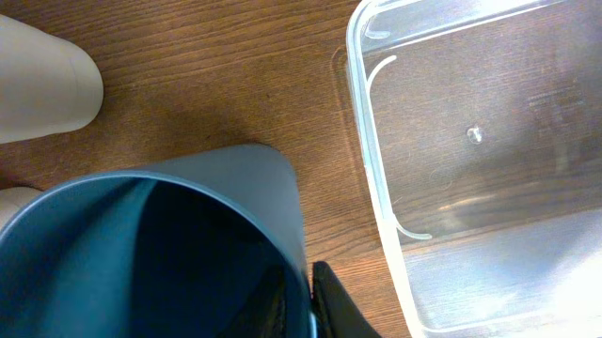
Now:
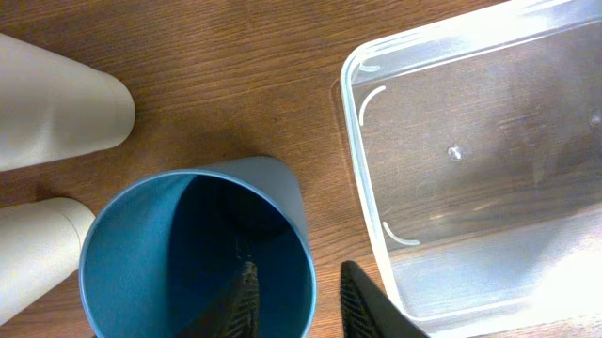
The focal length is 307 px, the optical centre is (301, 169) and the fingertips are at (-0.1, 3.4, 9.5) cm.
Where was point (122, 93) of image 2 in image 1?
[85, 64]
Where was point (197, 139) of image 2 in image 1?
[176, 119]
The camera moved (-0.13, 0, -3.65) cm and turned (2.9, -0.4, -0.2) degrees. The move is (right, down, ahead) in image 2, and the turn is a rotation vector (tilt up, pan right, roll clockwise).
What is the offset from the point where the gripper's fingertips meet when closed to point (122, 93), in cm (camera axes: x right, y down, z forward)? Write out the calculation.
Same point in image 1: (85, 64)
Lens distortion: small
With the camera's turn undone = (85, 64) rotated by (-2.9, 0.4, 0.2) degrees = (92, 81)
Parallax in x = 92 - 122 = -30 px
Pixels from centre = 92 - 301 = -209 px
Depth = (focal length · move right - pixels from centre · move ahead) / parallax = (307 · (-0.13) - (-209) · (-3.65)) / (-30) = (-39.91 - 762.85) / (-30) = -802.76 / (-30) = 26.8 cm
Right of the camera ≈ -15.8 cm
Down from the camera ≈ -6.8 cm
From the fingertips = (right, down, depth) - fingertips = (-15.8, -6.8, 26.8) - (-0.1, 3.4, 9.5) = (-15.7, -10.2, 17.3) cm
Would the fingertips close on that exact spot? no
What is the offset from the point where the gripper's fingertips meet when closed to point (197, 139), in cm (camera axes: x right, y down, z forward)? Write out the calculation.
Same point in image 1: (176, 119)
Lens distortion: small
With the camera's turn undone = (176, 119) rotated by (-2.9, 0.4, 0.2) degrees = (179, 135)
Parallax in x = 179 - 197 = -18 px
Pixels from centre = 179 - 301 = -122 px
Depth = (focal length · move right - pixels from centre · move ahead) / parallax = (307 · (-0.13) - (-122) · (-3.65)) / (-18) = (-39.91 - 445.3) / (-18) = -485.21 / (-18) = 27.0 cm
Right of the camera = (x - centre x) · depth / focal length = (197 - 301) · 27.0 / 307 = -9.1 cm
Down from the camera = (y - centre y) · depth / focal length = (139 - 169) · 27.0 / 307 = -2.6 cm
From the fingertips = (right, down, depth) - fingertips = (-9.1, -2.6, 27.0) - (-0.1, 3.4, 9.5) = (-9.0, -6.0, 17.5) cm
Would the fingertips close on that exact spot? no
